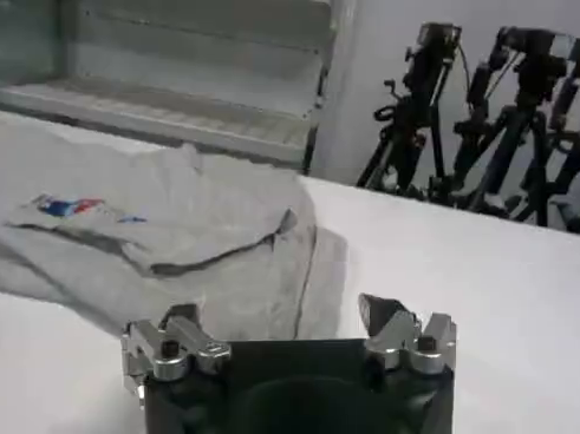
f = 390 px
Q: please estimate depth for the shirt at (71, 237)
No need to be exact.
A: 0.34 meters.
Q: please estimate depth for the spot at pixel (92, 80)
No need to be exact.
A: 1.34 meters.
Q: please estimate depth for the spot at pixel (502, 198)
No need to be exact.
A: 1.15 meters.
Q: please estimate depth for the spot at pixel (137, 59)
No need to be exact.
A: 1.33 meters.
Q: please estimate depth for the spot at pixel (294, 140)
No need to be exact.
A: 1.06 meters.
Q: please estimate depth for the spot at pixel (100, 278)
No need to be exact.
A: 0.29 meters.
